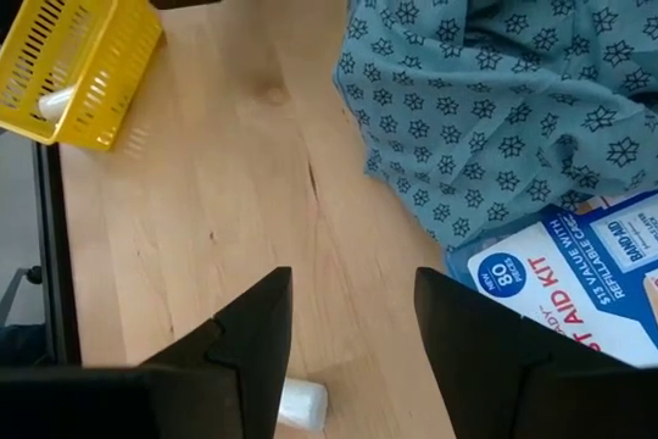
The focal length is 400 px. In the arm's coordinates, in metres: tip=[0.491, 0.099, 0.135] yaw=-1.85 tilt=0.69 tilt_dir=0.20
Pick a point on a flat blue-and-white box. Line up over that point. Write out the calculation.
Flat blue-and-white box: at (615, 287)
Going straight down, the gripper lands at: (425, 304)
Error right in the picture ≈ 0.088 m
Error up in the picture ≈ 0.004 m
Picture right, in the arm's axes = (cos(yaw), sin(yaw)) = (cos(-1.85), sin(-1.85)) = (-0.276, -0.961)
Picture up, in the arm's axes = (-sin(yaw), cos(yaw)) = (0.961, -0.276)
Move = error right × picture right + error up × picture up = 0.088 × (-0.276, -0.961) + 0.004 × (0.961, -0.276) = (-0.020, -0.086) m
Goal = tip + move = (0.491, 0.099) + (-0.020, -0.086) = (0.471, 0.013) m
Distance to move = √((-0.020)² + (-0.086)²) = 0.088 m
Lined up before the move (within 0.02 m)? 0.088 ≥ 0.02, so no
